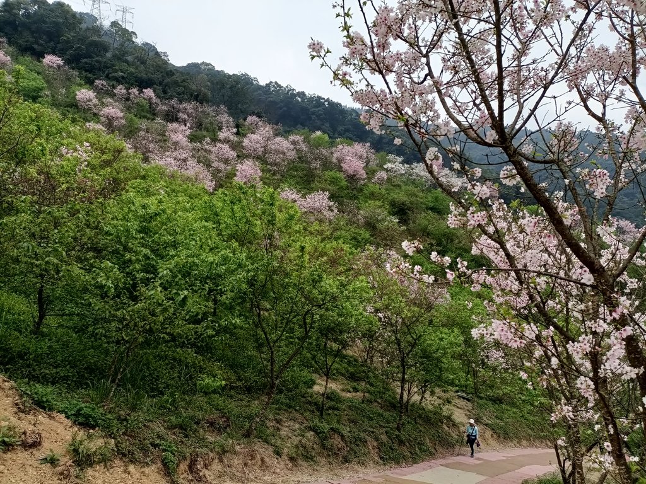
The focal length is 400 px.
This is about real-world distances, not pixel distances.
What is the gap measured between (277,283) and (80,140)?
11323 mm

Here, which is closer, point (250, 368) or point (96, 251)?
point (96, 251)

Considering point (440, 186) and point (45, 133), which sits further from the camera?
point (45, 133)

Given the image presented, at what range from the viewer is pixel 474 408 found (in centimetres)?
1917

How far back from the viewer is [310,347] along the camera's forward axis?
13438 millimetres

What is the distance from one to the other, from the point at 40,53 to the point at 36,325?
1921 inches

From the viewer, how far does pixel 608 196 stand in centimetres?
391

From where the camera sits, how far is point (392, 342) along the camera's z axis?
13008 mm

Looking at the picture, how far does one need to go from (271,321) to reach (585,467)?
479 inches

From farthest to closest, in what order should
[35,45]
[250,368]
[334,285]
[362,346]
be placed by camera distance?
[35,45] > [362,346] > [250,368] > [334,285]

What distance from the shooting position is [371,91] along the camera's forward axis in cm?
332

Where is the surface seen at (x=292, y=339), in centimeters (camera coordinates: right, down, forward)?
(-86, 273, 1115)

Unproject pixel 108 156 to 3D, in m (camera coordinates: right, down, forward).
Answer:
(-7.91, -3.16, 14.69)

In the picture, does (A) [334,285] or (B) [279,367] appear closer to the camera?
(A) [334,285]

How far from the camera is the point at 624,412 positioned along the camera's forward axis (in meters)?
4.10

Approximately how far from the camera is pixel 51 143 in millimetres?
11945

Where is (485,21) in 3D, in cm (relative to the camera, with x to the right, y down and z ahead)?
(101, -137, 246)

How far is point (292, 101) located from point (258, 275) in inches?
2719

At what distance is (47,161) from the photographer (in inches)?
332

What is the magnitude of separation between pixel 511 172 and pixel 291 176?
1319 inches

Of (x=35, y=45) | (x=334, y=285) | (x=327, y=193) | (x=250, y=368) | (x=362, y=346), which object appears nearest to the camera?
(x=334, y=285)

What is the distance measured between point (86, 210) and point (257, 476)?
6.37 metres

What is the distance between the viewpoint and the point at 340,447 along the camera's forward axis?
35.1 ft
